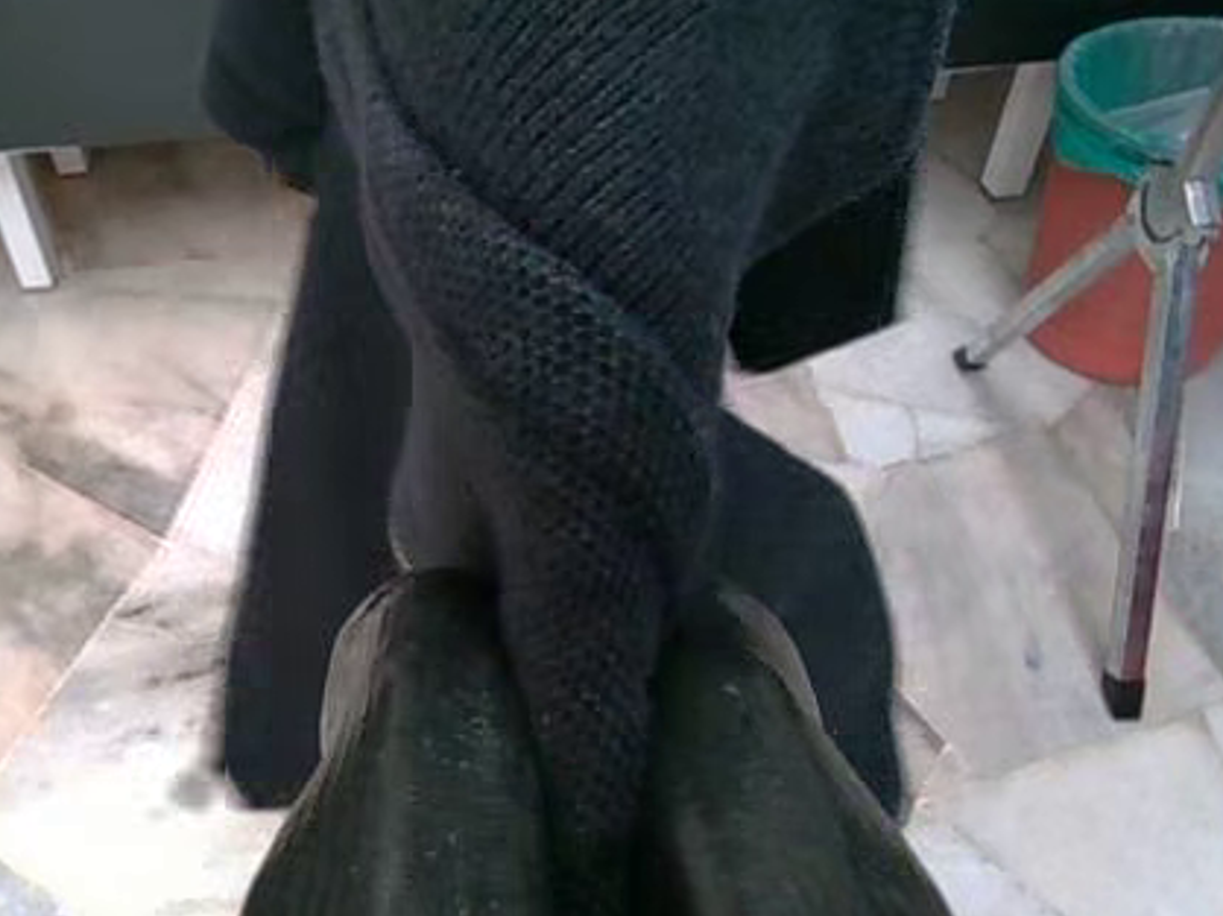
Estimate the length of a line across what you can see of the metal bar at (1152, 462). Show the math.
True size ≈ 33.8 cm
Edge pixels: (1116, 714), (1184, 242)
Size in pixels = √((1184 − 1116)² + (714 − 242)²) = 477 px
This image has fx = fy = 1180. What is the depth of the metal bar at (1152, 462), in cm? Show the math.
Depth = focal length × true size / size in pixels = 1180 × 33.8 / 477 = 83.6 cm
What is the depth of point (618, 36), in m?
0.063
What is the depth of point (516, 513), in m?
0.066
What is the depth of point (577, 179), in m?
0.064
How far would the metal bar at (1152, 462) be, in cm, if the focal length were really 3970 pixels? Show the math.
Depth = focal length × true size / size in pixels = 3970 × 33.8 / 477 = 281.3 cm
